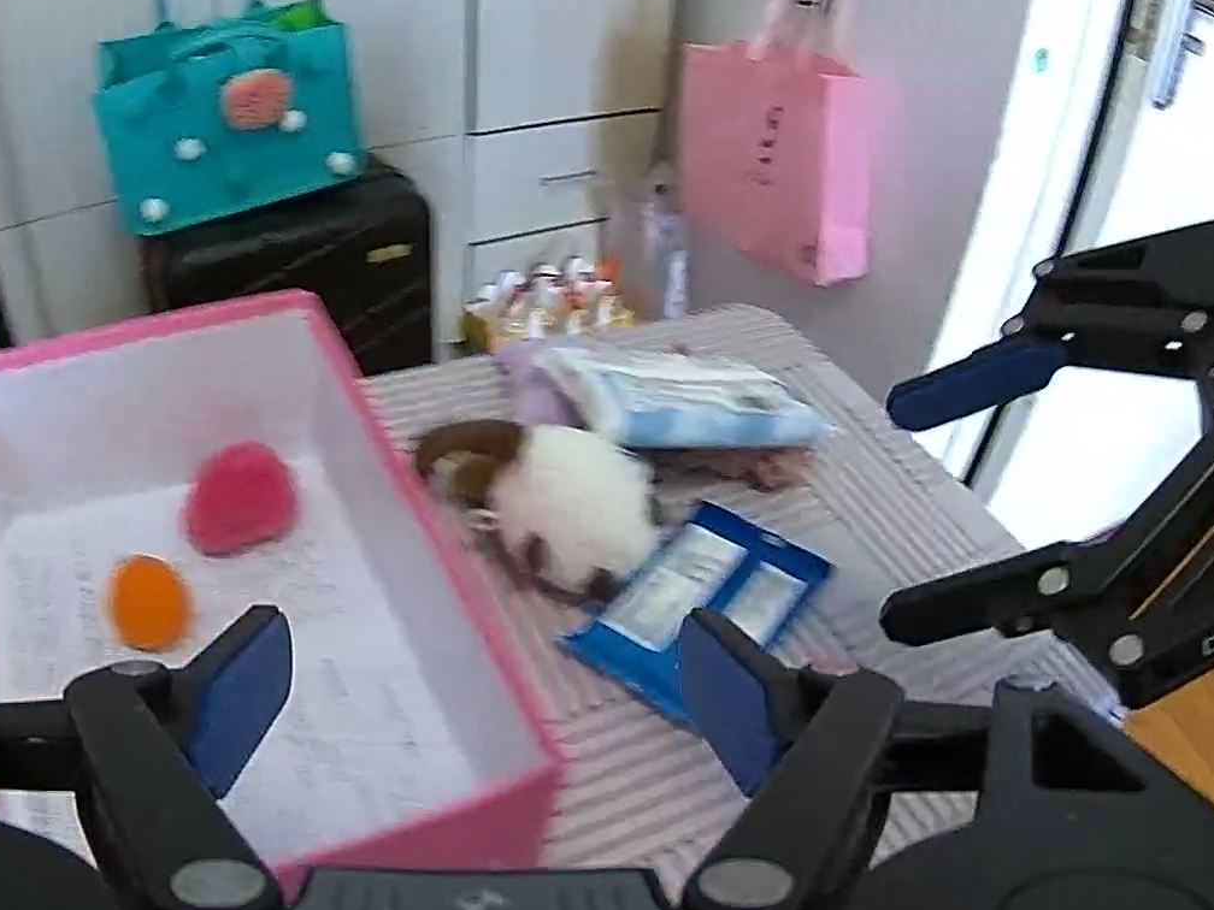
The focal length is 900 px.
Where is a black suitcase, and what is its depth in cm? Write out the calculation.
Position in the image: (292, 264)
Endpoints: (141, 265), (431, 265)
Size in the image = 431 − 141 = 290 px
Real size ≈ 36.4 cm
Depth = focal length × real size / size in the image = 900 × 36.4 / 290 = 113.0 cm
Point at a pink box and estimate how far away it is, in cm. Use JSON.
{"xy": [422, 502], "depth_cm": 34.9}
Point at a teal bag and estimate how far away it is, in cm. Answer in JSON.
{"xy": [223, 124], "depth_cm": 94.9}
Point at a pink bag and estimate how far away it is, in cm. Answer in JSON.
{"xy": [777, 153], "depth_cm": 106.4}
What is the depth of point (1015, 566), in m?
0.175
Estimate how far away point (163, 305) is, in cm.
101.0
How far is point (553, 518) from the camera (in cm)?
41.1
